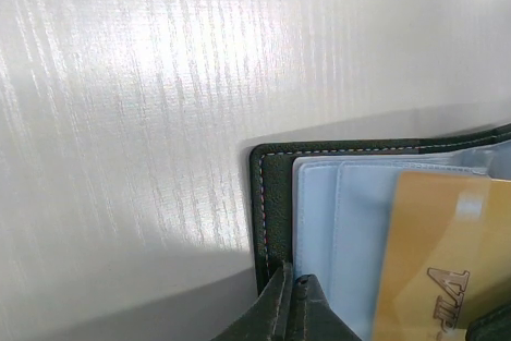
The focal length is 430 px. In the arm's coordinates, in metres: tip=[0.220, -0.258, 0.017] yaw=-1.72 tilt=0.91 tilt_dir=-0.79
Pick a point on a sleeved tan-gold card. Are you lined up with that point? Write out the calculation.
Sleeved tan-gold card: pixel (464, 233)
Where the gripper would land if it went straight down: (287, 279)
Gap right in the picture ≈ 0.042 m
Gap up in the picture ≈ 0.019 m
Picture right, in the arm's axes = (cos(yaw), sin(yaw)) = (cos(-1.72), sin(-1.72)) = (-0.149, -0.989)
Picture up, in the arm's axes = (-sin(yaw), cos(yaw)) = (0.989, -0.149)
Move = gap right × picture right + gap up × picture up = 0.042 × (-0.149, -0.989) + 0.019 × (0.989, -0.149) = (0.013, -0.044) m
New position = tip + move = (0.220, -0.258) + (0.013, -0.044) = (0.233, -0.302) m
Length of the move = √(0.013² + (-0.044)²) = 0.046 m
Lined up (within 0.02 m)? 0.046 ≥ 0.02, so no
